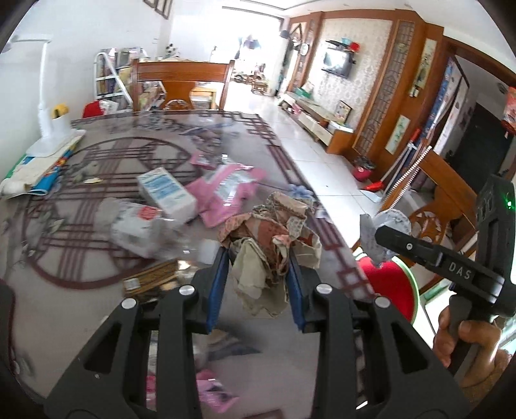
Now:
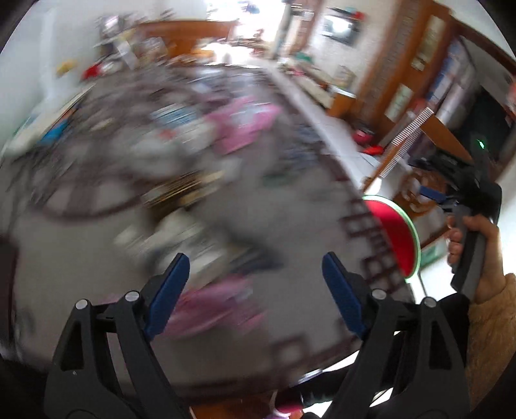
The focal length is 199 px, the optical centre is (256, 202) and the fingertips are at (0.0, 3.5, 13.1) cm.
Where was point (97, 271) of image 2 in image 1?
[87, 340]
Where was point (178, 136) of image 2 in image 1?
[159, 213]
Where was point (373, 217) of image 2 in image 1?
[366, 286]
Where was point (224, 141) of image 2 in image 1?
[210, 214]
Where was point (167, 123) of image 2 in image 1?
[151, 193]
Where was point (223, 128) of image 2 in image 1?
[207, 200]
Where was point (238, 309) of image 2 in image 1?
[216, 390]
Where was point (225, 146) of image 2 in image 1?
[210, 220]
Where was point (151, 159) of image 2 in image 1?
[132, 238]
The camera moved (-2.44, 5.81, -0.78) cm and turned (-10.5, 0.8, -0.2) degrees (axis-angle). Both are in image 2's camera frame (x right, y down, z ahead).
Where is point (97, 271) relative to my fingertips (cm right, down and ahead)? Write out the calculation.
Same point in image 1: (87, 340)
Lens distortion: too large to triangulate
Depth ≈ 15.2 cm
Right of the camera ≈ -17.1 cm
Down from the camera ≈ 7.4 cm
From the fingertips = (right, down, depth) - fingertips = (-17.1, 7.4, 15.2) - (0.0, 3.5, 13.1) = (-17.1, 3.9, 2.1) cm
Between the fingers? no
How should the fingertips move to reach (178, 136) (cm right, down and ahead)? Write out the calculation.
Same point in image 1: (159, 213)
Lens distortion: too large to triangulate
Depth ≈ 24.7 cm
Right of the camera ≈ -10.7 cm
Down from the camera ≈ -9.1 cm
From the fingertips = (right, down, depth) - fingertips = (-10.7, -9.1, 24.7) - (0.0, 3.5, 13.1) = (-10.7, -12.6, 11.6) cm
Between the fingers? no
